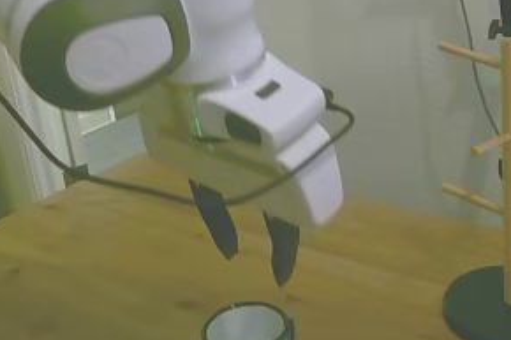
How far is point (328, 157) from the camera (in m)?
0.52
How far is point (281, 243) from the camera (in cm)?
58.4
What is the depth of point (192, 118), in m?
0.52
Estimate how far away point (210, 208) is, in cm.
63.4
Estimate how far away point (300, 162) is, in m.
0.50
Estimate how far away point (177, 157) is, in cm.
61.6
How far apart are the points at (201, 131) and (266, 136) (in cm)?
6.1
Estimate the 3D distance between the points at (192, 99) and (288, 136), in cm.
7.6
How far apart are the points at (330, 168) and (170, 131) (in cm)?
15.8
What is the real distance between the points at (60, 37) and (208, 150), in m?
0.19
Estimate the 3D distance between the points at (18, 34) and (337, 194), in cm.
26.0
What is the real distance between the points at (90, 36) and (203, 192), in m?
0.24
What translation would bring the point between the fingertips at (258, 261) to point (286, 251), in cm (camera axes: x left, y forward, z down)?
-2.3, -4.8, -2.2
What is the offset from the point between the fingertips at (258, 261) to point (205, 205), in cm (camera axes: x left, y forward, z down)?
4.9, -0.6, -5.4
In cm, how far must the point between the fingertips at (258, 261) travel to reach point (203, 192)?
8.4
